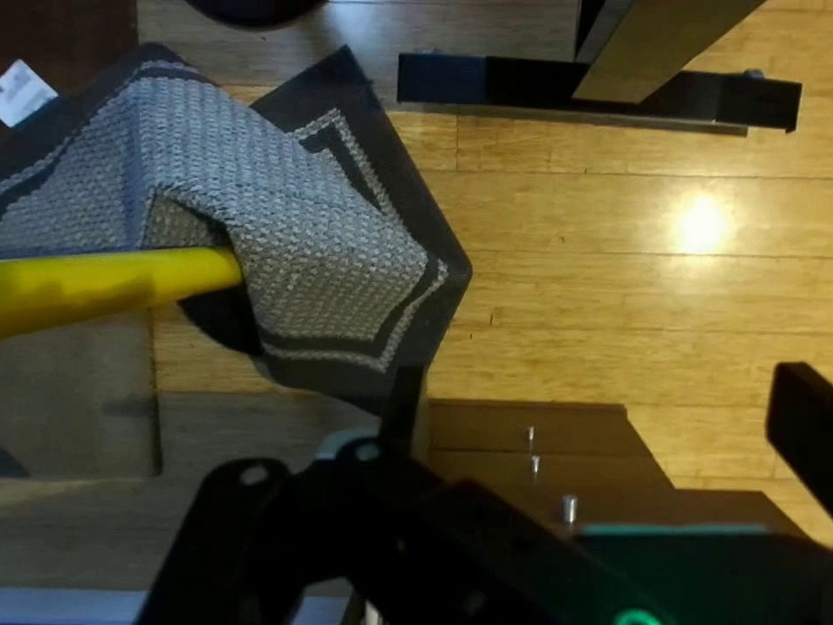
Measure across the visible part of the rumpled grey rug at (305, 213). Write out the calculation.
Actual span ≈ 84.6 cm
Edges: (26, 119), (471, 269)
Span in the image = √((471 - 26)² + (269 - 119)²) = 470 px
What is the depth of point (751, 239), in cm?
113.3
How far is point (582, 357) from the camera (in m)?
1.174
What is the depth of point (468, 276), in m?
1.161
